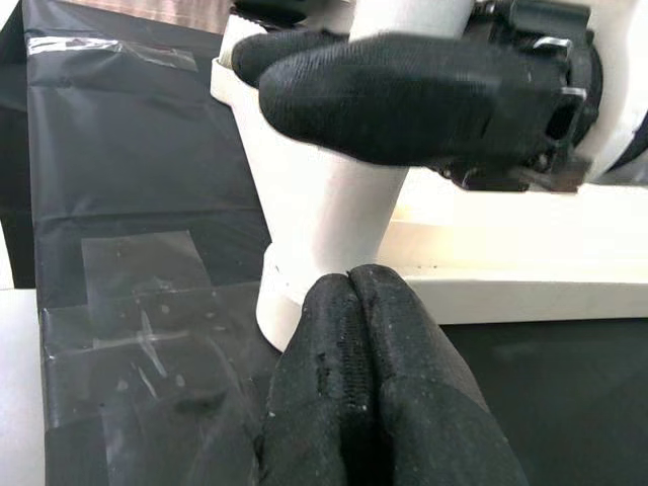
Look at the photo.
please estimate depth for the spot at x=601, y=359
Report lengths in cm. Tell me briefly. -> The distance between the lens and the spot at x=601, y=359 is 23.6 cm.
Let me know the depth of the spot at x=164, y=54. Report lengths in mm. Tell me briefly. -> In camera coordinates, the spot at x=164, y=54 has a depth of 480 mm.
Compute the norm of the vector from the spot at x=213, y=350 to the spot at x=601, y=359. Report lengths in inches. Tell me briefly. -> The spot at x=213, y=350 and the spot at x=601, y=359 sit about 8.5 in from each other.
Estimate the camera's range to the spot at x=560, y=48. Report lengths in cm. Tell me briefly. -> The spot at x=560, y=48 sits 10.4 cm from the camera.
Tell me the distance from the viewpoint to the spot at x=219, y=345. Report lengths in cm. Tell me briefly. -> The spot at x=219, y=345 appears at a camera distance of 16.8 cm.
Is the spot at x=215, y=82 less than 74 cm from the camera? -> yes
